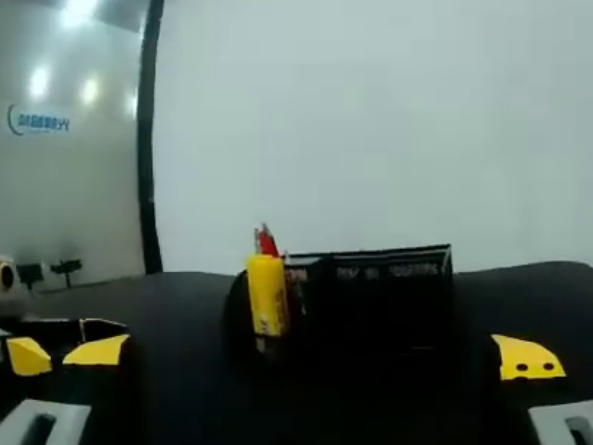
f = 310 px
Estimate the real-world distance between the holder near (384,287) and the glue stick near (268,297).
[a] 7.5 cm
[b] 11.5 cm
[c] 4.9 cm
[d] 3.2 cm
[b] 11.5 cm

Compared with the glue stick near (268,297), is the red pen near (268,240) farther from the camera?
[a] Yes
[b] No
[a] Yes

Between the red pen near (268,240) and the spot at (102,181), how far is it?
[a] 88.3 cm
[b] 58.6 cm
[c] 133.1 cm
[a] 88.3 cm

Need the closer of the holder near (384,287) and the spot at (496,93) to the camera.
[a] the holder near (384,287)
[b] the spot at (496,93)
[a] the holder near (384,287)

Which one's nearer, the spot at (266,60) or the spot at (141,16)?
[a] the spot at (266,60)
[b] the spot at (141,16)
[a] the spot at (266,60)

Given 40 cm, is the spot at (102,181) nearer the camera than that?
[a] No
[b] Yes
[a] No

